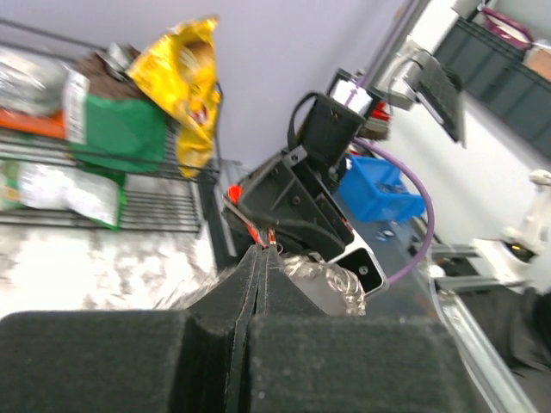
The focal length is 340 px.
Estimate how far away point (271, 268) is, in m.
0.113
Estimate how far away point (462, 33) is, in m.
2.346
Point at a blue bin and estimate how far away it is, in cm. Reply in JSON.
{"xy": [372, 189], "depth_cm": 84.7}
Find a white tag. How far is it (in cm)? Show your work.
Position in the image: (75, 90)
Endpoints: (63, 107), (84, 108)
Size in pixels = √((84 − 63)² + (108 − 107)²) = 21 px
Real size ≈ 2.6 cm
Distance = focal length × real size / size in pixels = 340 × 2.6 / 21 = 42.1 cm
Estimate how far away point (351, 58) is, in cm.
73.4
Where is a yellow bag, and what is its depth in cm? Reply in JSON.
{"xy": [175, 72], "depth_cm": 46.6}
